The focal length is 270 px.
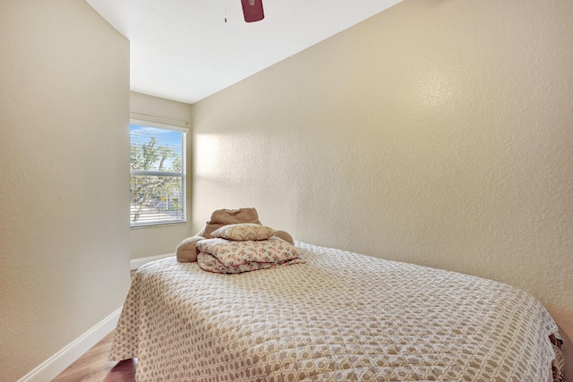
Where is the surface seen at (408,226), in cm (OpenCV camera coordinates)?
(81, 24, 180)

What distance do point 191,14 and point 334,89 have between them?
1212 mm

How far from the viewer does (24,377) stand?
145cm

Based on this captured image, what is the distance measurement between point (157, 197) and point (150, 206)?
0.15 meters

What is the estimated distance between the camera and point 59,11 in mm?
1675

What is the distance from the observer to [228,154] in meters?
3.46

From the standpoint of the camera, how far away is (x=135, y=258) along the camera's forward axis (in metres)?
3.67

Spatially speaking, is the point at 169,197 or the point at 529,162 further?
the point at 169,197

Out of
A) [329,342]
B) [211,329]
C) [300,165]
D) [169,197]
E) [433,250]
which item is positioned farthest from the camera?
[169,197]

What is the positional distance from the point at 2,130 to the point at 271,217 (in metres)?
2.05

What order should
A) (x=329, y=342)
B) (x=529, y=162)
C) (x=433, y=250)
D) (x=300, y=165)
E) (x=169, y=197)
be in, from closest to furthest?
(x=329, y=342) < (x=529, y=162) < (x=433, y=250) < (x=300, y=165) < (x=169, y=197)

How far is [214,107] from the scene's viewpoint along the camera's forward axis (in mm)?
3709

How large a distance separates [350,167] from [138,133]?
300cm

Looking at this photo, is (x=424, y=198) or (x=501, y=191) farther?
(x=424, y=198)

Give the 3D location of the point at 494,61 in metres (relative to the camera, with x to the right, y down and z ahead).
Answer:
(1.11, -0.69, 1.45)

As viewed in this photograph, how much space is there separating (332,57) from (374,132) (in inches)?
30.6

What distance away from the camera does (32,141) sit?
1.52 metres

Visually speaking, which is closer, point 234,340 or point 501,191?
point 234,340

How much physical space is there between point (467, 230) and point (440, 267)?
11.1 inches

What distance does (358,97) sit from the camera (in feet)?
6.84

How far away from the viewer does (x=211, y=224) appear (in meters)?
2.07

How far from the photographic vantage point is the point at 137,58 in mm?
2715

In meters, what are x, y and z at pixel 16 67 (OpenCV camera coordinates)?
(-1.40, -0.64, 1.42)
